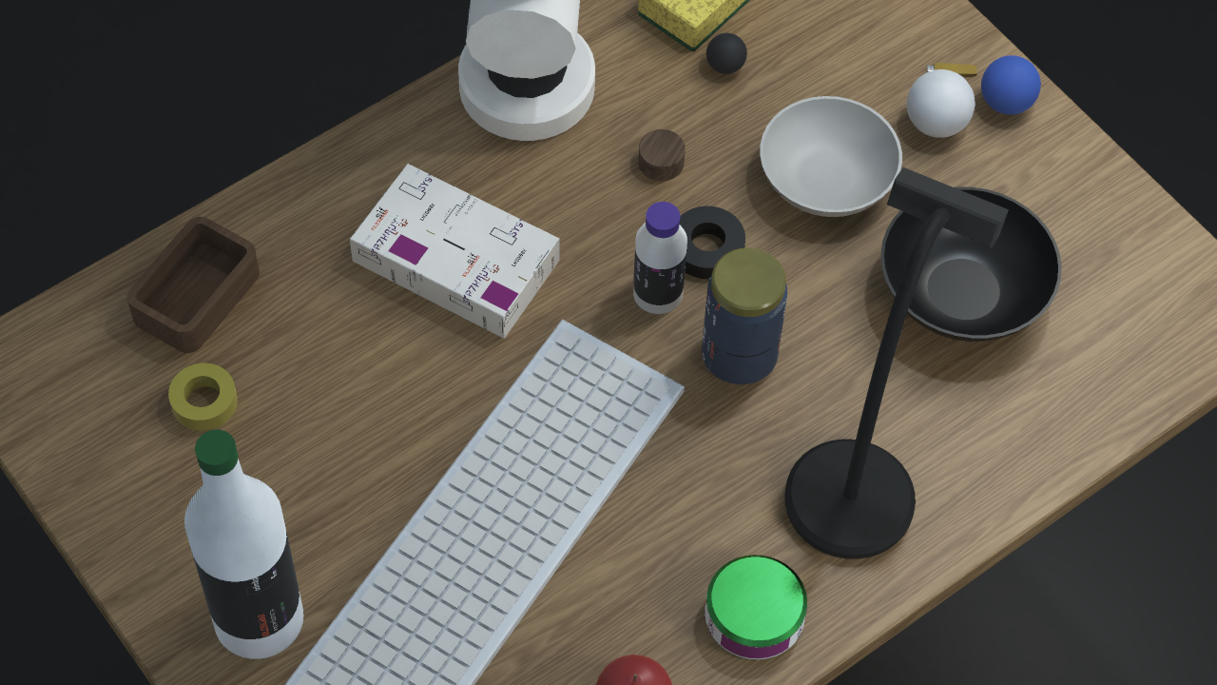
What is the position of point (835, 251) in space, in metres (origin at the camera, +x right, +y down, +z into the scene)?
(0.212, -0.085, 2.244)

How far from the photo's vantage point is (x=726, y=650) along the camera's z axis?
79.80 inches

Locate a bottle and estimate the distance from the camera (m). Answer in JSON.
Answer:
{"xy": [660, 260], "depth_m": 2.129}

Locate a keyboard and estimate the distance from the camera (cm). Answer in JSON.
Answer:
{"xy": [497, 520], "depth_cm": 207.7}

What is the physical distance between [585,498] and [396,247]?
29.9 centimetres

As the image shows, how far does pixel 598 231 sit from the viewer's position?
2.25 m

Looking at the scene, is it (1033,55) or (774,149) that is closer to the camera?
(774,149)

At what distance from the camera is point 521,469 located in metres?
2.10

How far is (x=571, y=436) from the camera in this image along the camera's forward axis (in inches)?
83.38

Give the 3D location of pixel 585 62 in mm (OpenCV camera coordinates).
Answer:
(-22, -269, 2310)

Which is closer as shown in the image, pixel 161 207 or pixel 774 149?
pixel 774 149

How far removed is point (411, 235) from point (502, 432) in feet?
0.70

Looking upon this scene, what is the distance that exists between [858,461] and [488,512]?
0.32 metres

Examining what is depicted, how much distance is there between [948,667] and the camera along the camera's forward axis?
279.2 cm

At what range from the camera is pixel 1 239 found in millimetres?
3076

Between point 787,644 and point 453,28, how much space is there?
4.808ft

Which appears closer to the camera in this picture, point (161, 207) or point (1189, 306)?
point (1189, 306)

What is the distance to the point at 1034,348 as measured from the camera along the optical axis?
2.19 meters

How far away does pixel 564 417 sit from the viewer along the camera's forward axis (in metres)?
2.13
